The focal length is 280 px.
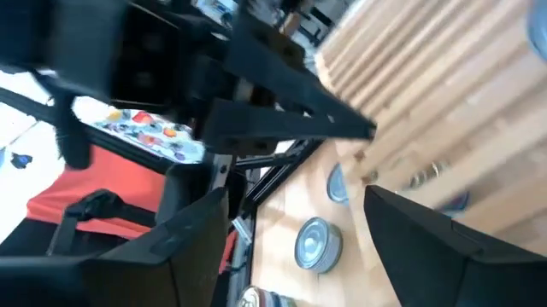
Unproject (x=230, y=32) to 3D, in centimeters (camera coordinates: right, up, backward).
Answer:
(-2.3, 6.3, -14.4)

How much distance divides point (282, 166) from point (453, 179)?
666 mm

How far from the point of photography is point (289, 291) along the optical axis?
51.9 centimetres

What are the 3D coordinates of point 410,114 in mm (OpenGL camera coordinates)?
(106, 30, -213)

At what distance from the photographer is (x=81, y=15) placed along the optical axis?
134mm

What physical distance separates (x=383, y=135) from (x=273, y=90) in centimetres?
12.6

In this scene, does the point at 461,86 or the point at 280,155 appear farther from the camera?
the point at 280,155

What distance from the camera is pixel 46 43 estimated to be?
0.471ft

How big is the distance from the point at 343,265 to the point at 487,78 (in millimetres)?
342

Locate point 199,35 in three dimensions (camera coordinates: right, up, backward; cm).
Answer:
(-4.2, 6.7, -15.6)

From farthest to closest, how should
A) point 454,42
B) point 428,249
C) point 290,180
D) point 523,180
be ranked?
point 290,180 → point 454,42 → point 523,180 → point 428,249

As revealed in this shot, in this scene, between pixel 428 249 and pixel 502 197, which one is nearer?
pixel 428 249

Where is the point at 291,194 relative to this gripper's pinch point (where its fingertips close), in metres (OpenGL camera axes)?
(0.035, -0.088, -0.592)

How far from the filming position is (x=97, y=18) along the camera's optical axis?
0.428ft

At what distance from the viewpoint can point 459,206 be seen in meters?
0.145

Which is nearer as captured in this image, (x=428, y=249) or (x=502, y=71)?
(x=428, y=249)

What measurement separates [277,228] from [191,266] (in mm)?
639

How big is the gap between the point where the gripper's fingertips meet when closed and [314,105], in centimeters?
5.1

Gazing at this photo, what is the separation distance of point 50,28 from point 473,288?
20.2 cm

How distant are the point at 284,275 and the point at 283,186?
26.9cm

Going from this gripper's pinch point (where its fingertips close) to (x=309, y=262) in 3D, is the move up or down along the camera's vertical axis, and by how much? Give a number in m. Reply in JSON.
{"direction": "down", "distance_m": 0.160}

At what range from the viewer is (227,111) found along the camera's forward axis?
0.150m

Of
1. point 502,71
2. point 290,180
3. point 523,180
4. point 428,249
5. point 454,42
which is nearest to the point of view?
point 428,249

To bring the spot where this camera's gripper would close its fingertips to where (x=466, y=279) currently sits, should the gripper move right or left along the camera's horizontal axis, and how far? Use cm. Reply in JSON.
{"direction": "right", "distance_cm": 3.1}

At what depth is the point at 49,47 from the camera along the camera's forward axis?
144 millimetres

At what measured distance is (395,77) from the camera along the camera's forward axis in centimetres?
25.3

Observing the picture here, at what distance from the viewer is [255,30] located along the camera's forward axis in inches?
5.64
